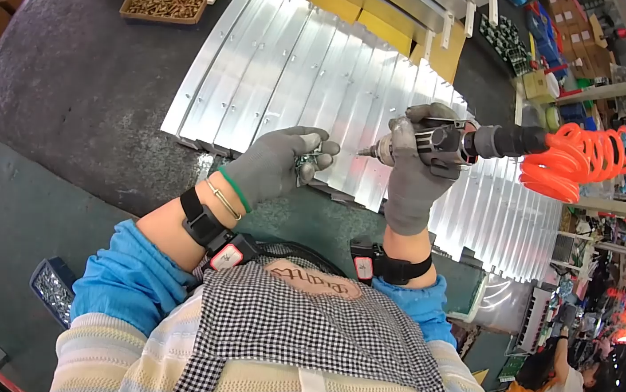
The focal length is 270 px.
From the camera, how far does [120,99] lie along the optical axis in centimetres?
39.0

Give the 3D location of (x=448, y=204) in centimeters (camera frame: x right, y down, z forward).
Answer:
(90.4, 4.9, 165.5)

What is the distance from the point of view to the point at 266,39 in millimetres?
371

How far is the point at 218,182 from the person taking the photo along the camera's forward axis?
29.0 cm

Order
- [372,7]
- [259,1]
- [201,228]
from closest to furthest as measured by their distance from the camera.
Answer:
[201,228] → [259,1] → [372,7]

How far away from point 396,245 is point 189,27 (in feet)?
1.708

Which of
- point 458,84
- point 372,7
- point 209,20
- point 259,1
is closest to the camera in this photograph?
point 259,1

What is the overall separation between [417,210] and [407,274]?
3.51 inches

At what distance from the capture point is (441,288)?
319 mm

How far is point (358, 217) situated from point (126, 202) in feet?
1.469

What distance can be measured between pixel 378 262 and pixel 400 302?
6.3cm

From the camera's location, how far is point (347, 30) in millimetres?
413

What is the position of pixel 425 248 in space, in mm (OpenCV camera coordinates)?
(143, 64, 319)

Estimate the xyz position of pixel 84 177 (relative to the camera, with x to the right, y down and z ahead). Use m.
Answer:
(-0.416, -0.040, 0.370)

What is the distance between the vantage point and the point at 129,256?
0.231 m

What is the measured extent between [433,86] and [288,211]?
0.372 m

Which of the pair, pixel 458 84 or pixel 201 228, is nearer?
pixel 201 228

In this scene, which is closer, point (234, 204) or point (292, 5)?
point (234, 204)

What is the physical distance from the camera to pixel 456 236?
172.1 centimetres

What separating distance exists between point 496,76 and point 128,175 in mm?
1036

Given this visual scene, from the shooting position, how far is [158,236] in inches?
10.34

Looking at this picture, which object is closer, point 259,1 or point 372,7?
point 259,1

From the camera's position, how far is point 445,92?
1.568 feet
